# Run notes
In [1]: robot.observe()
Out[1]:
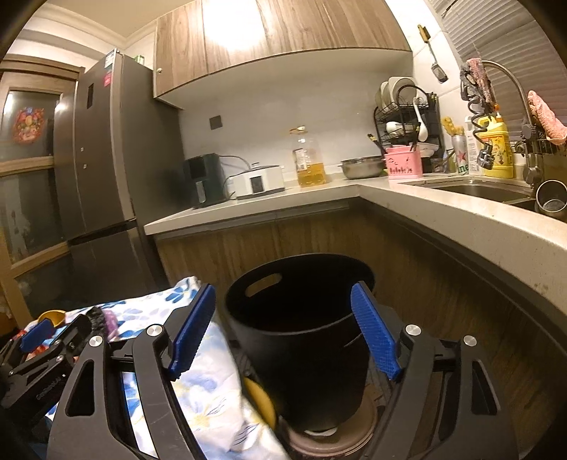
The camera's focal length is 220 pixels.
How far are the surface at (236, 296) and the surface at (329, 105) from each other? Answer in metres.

1.343 m

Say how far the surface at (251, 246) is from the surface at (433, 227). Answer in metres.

0.727 m

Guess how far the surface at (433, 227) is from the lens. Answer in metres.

0.290 m

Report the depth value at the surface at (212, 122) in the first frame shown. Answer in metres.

1.323 m

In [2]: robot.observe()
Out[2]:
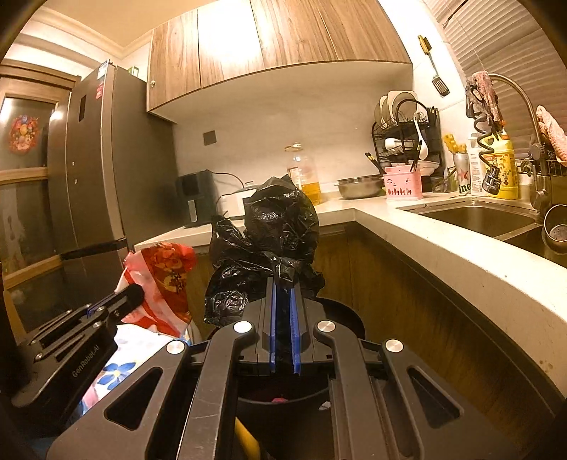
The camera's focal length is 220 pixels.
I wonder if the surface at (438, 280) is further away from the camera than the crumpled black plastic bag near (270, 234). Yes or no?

yes

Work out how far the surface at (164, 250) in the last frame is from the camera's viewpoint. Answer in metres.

0.163 m

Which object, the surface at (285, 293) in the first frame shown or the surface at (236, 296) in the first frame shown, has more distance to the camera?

the surface at (285, 293) in the first frame shown

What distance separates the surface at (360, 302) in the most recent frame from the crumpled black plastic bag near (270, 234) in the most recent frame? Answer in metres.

0.825 m

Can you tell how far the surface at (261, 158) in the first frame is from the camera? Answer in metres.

1.350 m

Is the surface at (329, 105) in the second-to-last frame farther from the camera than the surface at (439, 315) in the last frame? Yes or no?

yes

